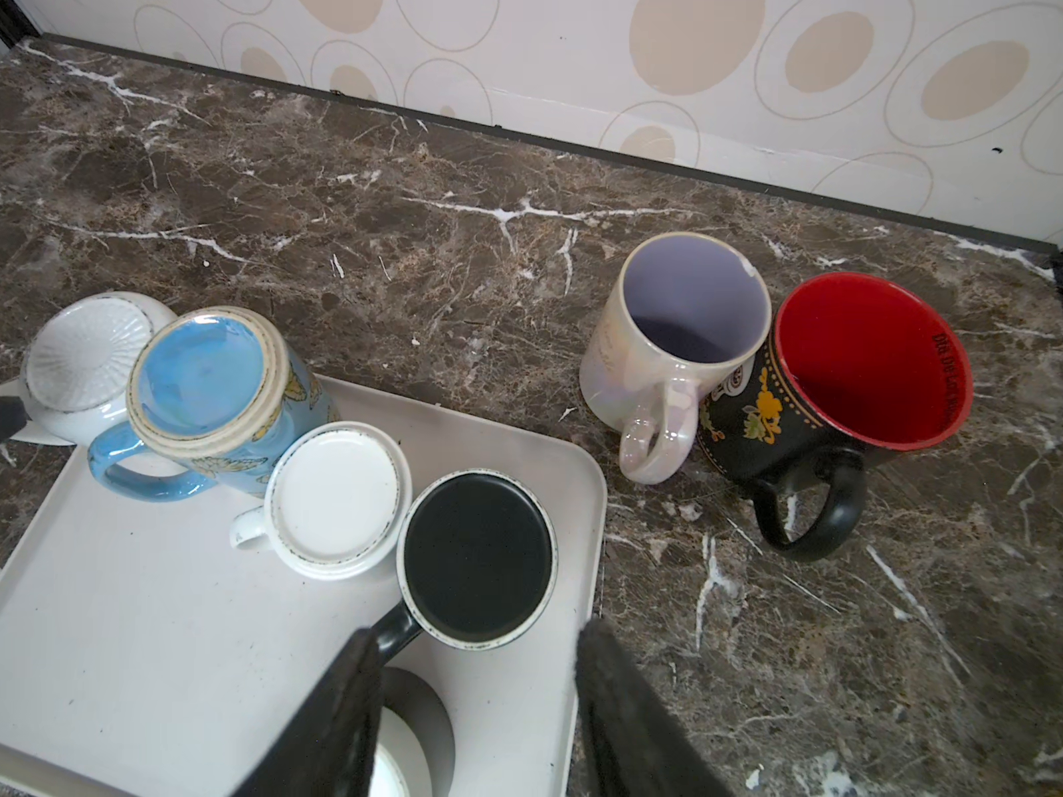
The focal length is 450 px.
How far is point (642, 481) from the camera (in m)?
0.279
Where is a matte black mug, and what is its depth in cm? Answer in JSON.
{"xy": [478, 555], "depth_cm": 21.8}
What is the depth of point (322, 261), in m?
0.404
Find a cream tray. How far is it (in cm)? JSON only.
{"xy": [153, 621], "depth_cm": 29.2}
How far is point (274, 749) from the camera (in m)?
0.062
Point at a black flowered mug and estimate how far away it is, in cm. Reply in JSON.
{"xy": [843, 372], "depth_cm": 31.2}
